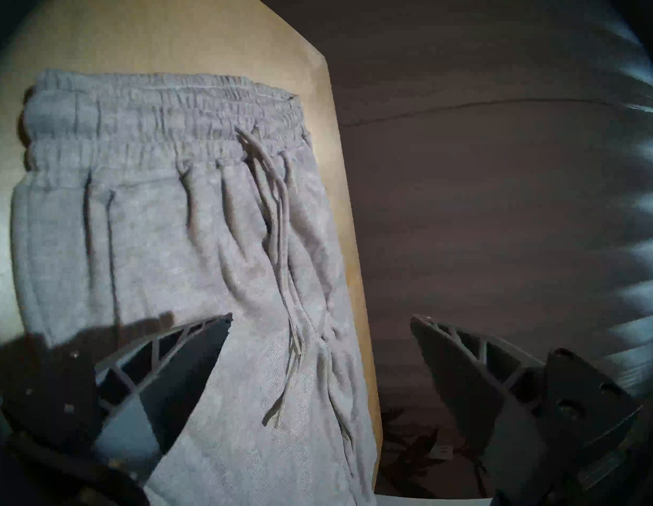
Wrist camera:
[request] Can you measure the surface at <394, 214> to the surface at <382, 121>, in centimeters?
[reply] 37.0 cm
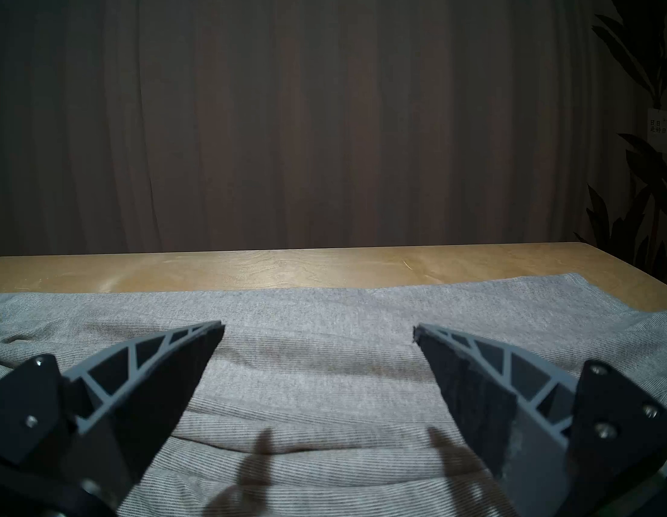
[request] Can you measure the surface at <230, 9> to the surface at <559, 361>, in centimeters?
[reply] 109.6 cm
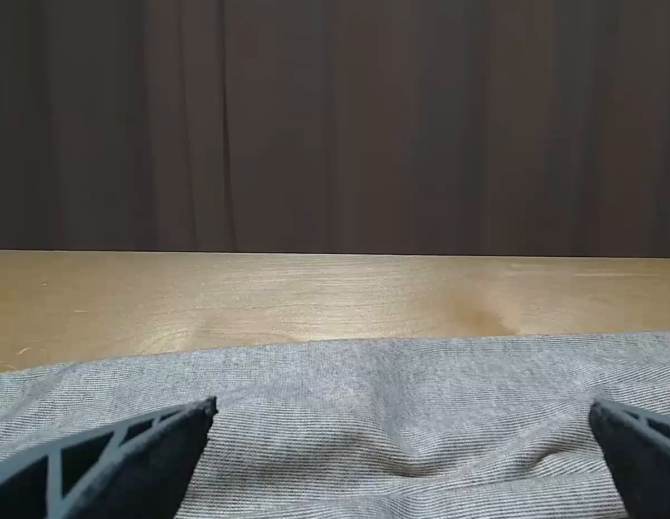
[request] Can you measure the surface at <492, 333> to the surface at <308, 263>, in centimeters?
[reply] 19.0 cm
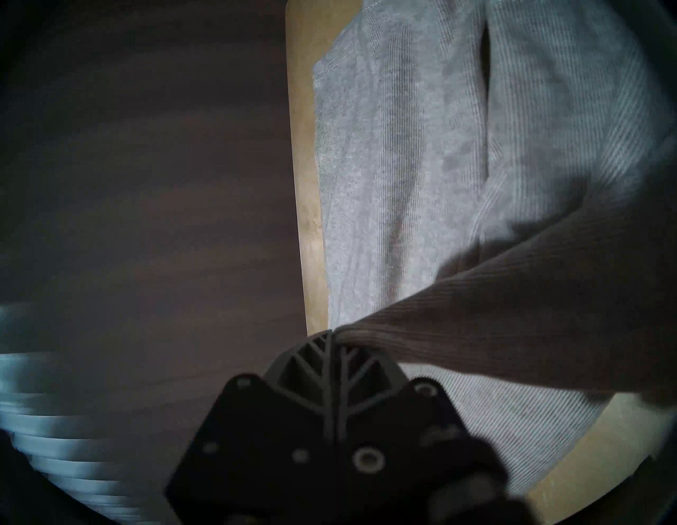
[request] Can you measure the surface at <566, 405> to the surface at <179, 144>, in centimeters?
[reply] 96.3 cm
